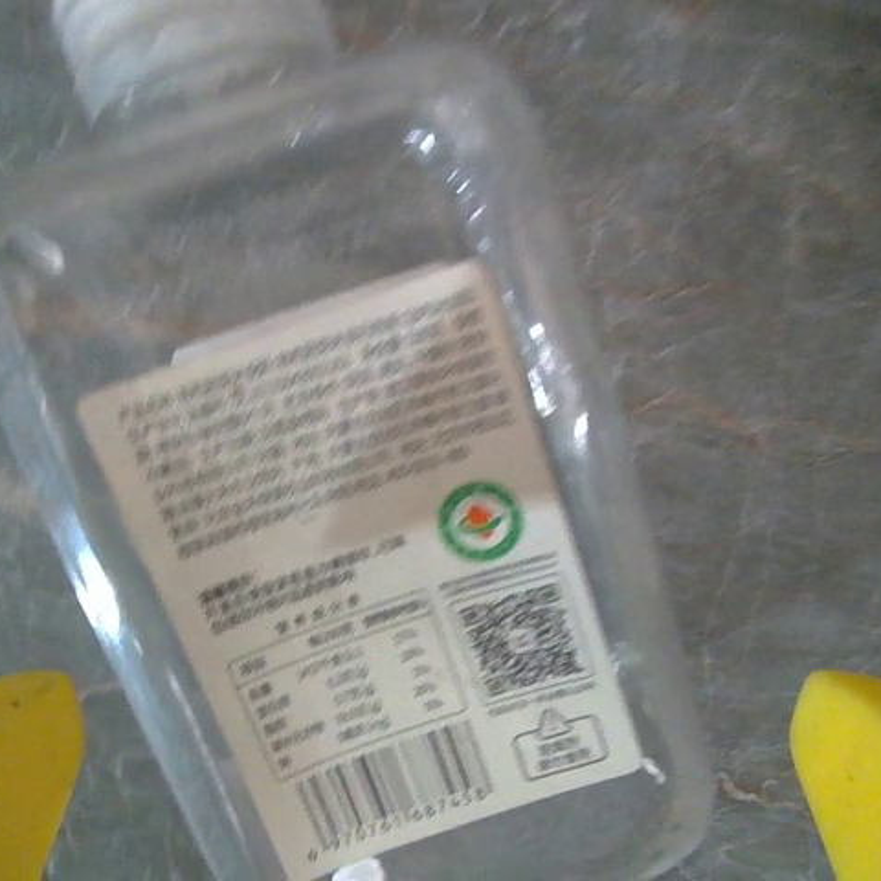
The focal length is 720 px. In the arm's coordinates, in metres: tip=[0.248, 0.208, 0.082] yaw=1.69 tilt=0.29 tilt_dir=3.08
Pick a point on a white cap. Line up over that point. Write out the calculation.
White cap: at (123, 46)
Where the gripper would land: (431, 644)
Error right in the picture ≈ -0.056 m
Error up in the picture ≈ 0.100 m
Picture right, in the arm's axes = (cos(yaw), sin(yaw)) = (cos(1.69), sin(1.69)) = (-0.119, 0.993)
Picture up, in the arm's axes = (-sin(yaw), cos(yaw)) = (-0.993, -0.119)
Move = error right * picture right + error up * picture up = -0.056 * (-0.119, 0.993) + 0.100 * (-0.993, -0.119) = (-0.093, -0.068) m
Target = tip + move = (0.248, 0.208) + (-0.093, -0.068) = (0.155, 0.140) m
Length of the move = sqrt((-0.093)^2 + (-0.068)^2) = 0.115 m
Lined up before moving (within 0.02 m)? 0.115 >= 0.02, so no
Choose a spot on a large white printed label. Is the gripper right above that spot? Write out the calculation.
Large white printed label: at (364, 527)
Where the gripper would land: (431, 644)
Error right in the picture ≈ -0.010 m
Error up in the picture ≈ 0.018 m
Picture right, in the arm's axes = (cos(yaw), sin(yaw)) = (cos(1.69), sin(1.69)) = (-0.119, 0.993)
Picture up, in the arm's axes = (-sin(yaw), cos(yaw)) = (-0.993, -0.119)
Move = error right * picture right + error up * picture up = -0.010 * (-0.119, 0.993) + 0.018 * (-0.993, -0.119) = (-0.017, -0.012) m
Target = tip + move = (0.248, 0.208) + (-0.017, -0.012) = (0.231, 0.196) m
Length of the move = sqrt((-0.017)^2 + (-0.012)^2) = 0.021 m
Lined up (within 0.02 m)? 0.021 >= 0.02, so no
